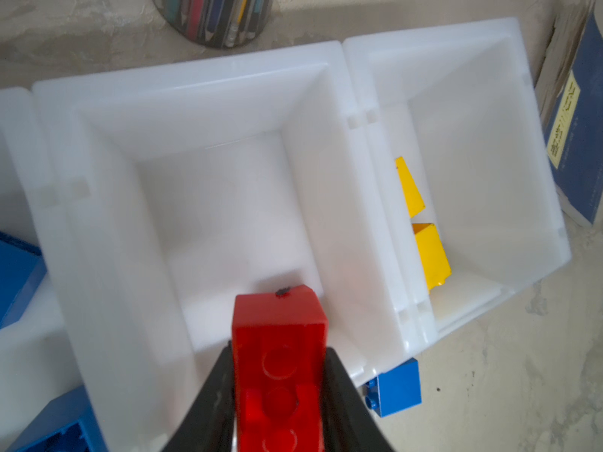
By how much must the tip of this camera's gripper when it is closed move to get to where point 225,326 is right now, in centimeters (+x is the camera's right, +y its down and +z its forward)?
(-4.3, 1.4, 7.2)

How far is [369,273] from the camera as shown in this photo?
5.13 inches

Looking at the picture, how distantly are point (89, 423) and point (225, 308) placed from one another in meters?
0.080

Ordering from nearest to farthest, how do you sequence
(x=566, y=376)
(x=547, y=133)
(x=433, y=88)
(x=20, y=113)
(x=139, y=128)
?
(x=20, y=113) < (x=139, y=128) < (x=433, y=88) < (x=547, y=133) < (x=566, y=376)

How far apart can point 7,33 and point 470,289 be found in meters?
0.341

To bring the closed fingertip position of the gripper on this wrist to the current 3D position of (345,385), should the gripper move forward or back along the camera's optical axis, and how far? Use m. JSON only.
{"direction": "back", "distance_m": 0.020}

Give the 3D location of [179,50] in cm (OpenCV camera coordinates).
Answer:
(-8.3, -11.1, 16.3)

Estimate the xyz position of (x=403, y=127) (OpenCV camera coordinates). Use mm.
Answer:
(84, -77, 216)

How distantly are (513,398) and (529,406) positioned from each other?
0.076ft

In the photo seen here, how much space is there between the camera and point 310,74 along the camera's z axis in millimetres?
113

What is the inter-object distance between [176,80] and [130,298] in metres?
0.076

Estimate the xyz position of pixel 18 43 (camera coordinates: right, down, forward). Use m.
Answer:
(-0.166, -0.100, 0.132)

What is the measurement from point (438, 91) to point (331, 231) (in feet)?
0.461

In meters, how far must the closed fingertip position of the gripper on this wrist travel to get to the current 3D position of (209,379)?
0.028

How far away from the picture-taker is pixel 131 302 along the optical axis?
8.6 centimetres

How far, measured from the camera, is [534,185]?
0.168 metres

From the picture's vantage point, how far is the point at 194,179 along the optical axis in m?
0.161

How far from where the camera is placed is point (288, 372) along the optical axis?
3.19 inches

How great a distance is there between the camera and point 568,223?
29.6cm

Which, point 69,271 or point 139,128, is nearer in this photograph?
point 69,271

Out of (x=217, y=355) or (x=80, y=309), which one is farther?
(x=217, y=355)

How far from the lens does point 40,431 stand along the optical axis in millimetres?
108

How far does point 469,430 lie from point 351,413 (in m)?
0.259

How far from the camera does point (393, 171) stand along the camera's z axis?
0.401 feet

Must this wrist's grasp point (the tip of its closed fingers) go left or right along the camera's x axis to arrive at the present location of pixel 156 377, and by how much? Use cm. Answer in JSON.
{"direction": "left", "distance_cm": 4.4}

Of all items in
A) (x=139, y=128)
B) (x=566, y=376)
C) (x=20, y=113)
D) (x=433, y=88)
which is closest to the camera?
(x=20, y=113)

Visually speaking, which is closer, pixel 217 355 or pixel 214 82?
pixel 214 82
